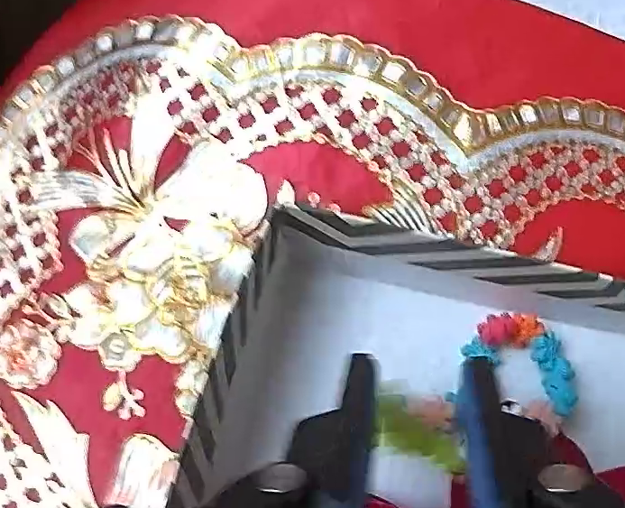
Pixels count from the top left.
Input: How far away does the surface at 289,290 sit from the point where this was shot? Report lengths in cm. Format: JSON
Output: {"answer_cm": 18.2}
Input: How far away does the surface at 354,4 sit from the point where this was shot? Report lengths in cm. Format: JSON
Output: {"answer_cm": 20.1}
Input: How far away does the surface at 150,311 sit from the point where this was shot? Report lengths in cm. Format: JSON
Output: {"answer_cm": 19.0}
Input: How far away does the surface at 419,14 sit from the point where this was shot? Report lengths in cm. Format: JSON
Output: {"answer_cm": 19.9}
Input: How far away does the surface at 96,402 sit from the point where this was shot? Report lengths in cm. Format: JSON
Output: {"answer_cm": 17.6}
